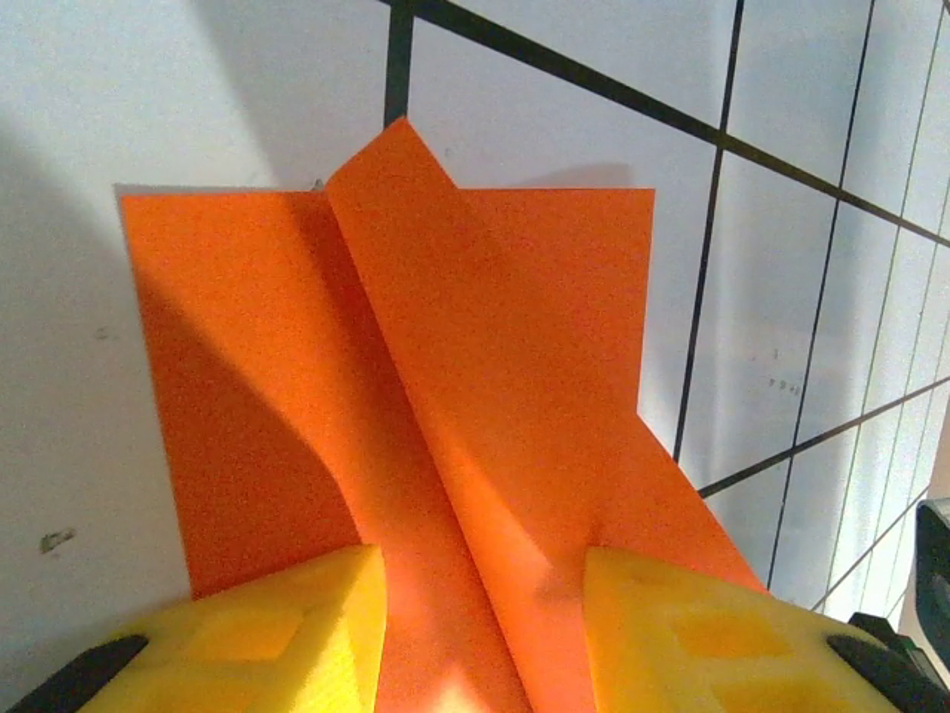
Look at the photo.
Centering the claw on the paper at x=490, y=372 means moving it 0.1 centimeters to the right and 3.3 centimeters up.
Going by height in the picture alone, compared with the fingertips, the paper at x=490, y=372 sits higher.
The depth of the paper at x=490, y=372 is 8.5 centimeters.
